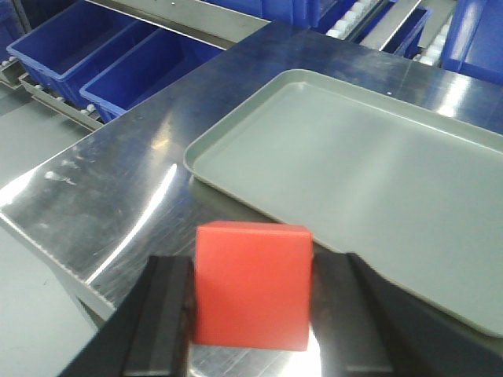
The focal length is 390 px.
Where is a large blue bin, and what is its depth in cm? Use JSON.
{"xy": [167, 55], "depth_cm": 130.5}
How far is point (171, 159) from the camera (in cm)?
40.8
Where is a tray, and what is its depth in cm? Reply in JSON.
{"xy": [394, 182], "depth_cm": 37.9}
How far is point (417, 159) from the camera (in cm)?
39.8
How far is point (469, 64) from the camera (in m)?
0.512
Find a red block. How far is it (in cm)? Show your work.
Position in the image: (252, 265)
Edges: (194, 282), (310, 288)
Size in the image = √((310 − 194)² + (288 − 282)²) = 116 px
Real size ≈ 3.1 cm
Distance = focal length × real size ÷ size in the image = 390 × 3.1 ÷ 116 = 10.4 cm
